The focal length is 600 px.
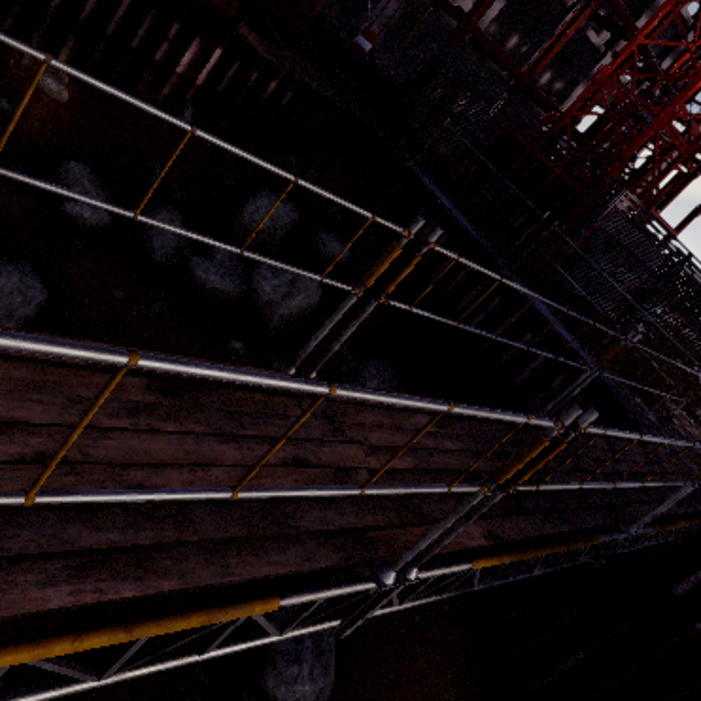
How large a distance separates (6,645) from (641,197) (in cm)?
1898

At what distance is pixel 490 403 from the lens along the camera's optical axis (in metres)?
11.8

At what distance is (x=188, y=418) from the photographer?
10.5 ft

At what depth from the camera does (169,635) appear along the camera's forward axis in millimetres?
8620

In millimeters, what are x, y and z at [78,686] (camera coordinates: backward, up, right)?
(-2567, -1313, -1077)

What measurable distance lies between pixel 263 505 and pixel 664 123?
16.1 metres

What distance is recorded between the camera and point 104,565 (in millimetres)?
2407

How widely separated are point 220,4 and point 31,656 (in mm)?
12193

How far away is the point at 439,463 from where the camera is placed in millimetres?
4669

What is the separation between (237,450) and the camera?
3.28 m

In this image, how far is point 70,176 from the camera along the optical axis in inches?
411

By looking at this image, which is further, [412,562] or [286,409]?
[286,409]

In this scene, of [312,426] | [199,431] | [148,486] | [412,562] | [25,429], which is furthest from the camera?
[312,426]

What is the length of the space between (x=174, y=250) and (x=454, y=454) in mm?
8036

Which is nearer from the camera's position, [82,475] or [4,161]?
[82,475]

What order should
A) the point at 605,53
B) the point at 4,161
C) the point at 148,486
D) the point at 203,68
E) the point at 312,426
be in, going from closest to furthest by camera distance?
the point at 148,486 < the point at 312,426 < the point at 4,161 < the point at 203,68 < the point at 605,53

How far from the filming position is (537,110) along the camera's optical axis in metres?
28.7

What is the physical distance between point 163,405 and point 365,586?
144cm

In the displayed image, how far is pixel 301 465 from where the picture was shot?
355 cm

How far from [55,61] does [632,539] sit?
6583 millimetres

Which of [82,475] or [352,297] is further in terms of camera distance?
[352,297]

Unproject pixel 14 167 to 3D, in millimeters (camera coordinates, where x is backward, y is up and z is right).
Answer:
(-10128, 3180, -5810)

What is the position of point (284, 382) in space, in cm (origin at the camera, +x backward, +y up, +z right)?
(-161, -8, -17)
